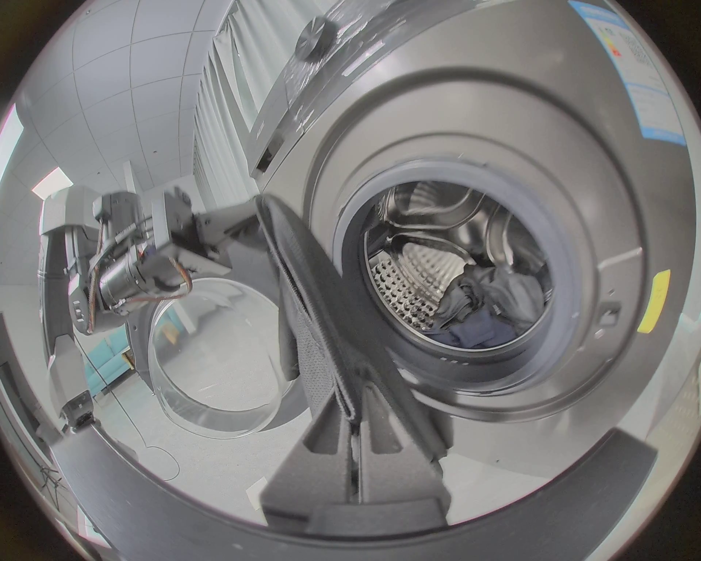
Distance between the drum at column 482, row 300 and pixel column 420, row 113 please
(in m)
0.347 metres
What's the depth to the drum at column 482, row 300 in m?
0.335 metres
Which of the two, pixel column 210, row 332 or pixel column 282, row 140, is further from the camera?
Pixel column 210, row 332
